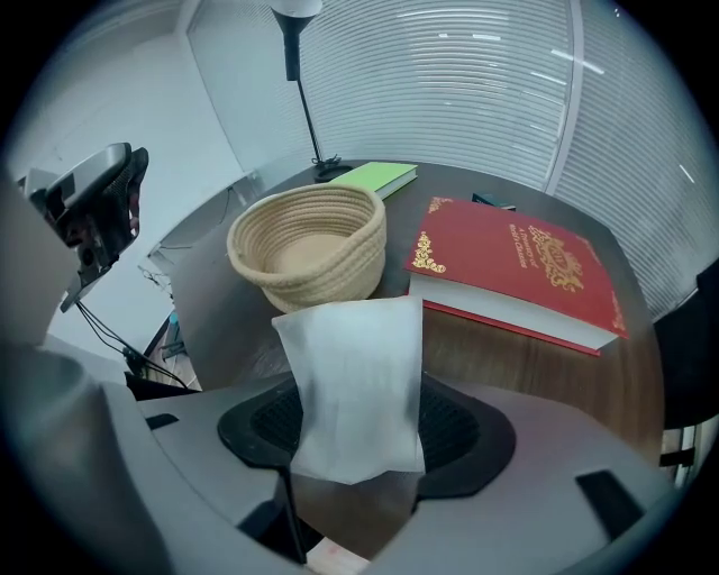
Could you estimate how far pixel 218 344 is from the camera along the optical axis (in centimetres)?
18.0

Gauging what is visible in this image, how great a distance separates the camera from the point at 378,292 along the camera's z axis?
19.5cm

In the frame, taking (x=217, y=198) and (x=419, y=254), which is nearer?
(x=419, y=254)

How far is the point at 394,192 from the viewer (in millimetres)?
358

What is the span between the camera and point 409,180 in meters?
0.383

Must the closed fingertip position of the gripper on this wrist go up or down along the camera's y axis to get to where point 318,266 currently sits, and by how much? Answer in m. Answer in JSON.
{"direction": "up", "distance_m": 0.068}

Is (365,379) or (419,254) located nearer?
(365,379)

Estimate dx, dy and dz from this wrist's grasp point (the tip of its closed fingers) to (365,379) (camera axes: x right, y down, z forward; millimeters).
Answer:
(10, -7, -26)

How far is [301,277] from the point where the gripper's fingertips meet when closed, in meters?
0.068

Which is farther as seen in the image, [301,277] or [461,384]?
[301,277]

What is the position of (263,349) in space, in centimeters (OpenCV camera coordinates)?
(-10.8, 6.8, 16.9)

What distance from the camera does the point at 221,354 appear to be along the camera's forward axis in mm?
170

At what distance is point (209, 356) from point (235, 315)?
6.7cm

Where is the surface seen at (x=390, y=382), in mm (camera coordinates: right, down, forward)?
(16, 48, 81)

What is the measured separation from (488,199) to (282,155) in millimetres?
1215

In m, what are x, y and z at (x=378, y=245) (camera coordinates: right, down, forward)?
(0.015, -0.036, 0.139)

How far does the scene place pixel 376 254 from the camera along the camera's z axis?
14.3 centimetres

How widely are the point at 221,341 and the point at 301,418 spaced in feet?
0.608

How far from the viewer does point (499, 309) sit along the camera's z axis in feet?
0.435

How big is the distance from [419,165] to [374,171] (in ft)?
0.729

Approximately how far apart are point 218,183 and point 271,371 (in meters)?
1.771

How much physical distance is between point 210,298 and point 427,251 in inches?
13.24

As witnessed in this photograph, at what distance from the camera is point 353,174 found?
0.392m

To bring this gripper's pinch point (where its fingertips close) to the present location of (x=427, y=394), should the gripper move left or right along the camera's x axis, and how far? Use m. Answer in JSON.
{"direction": "right", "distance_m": 0.038}

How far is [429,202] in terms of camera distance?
0.310m

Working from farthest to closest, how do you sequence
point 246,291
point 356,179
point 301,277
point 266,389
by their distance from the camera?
point 356,179
point 246,291
point 301,277
point 266,389

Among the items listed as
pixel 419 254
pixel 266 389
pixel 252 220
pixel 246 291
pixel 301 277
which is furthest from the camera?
pixel 246 291
